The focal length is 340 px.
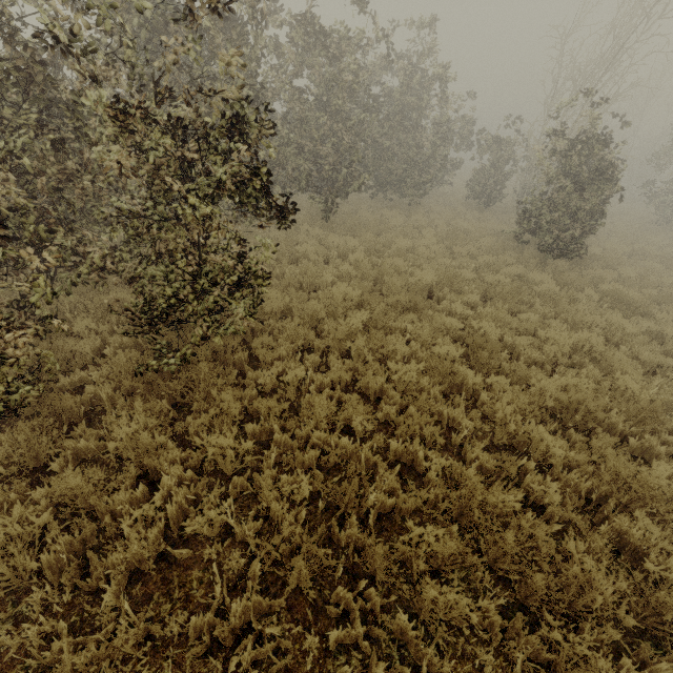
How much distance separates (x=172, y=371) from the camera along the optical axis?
4.31m

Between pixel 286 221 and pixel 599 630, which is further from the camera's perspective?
pixel 286 221

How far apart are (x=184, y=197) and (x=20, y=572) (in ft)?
11.8

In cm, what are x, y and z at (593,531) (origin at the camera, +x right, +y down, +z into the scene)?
(303, 230, 397)

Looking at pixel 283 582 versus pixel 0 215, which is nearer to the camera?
pixel 283 582

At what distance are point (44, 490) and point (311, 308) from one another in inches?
184

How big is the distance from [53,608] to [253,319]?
138 inches

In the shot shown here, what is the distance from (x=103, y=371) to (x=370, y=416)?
399 cm

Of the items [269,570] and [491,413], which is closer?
[269,570]

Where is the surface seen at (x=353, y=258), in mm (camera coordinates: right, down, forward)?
(483, -2179, 9359)

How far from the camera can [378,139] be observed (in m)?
13.8

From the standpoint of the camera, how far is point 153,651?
271cm

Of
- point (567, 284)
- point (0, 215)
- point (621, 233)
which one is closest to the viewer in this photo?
point (0, 215)

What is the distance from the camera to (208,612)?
2.95 metres

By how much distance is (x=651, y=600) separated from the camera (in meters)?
3.04

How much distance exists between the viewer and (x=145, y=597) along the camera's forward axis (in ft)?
9.80

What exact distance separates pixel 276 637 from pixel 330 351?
13.2 feet

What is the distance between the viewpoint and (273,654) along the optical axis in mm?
2771

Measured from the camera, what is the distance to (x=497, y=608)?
10.3ft

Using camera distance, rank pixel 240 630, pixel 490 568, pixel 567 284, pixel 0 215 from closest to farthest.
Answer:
pixel 240 630
pixel 490 568
pixel 0 215
pixel 567 284

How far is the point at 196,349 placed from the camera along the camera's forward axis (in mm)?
5355

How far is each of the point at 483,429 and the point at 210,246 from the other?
4919mm

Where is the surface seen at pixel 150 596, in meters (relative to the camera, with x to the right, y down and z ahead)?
(-1.65, 2.32, 3.00)
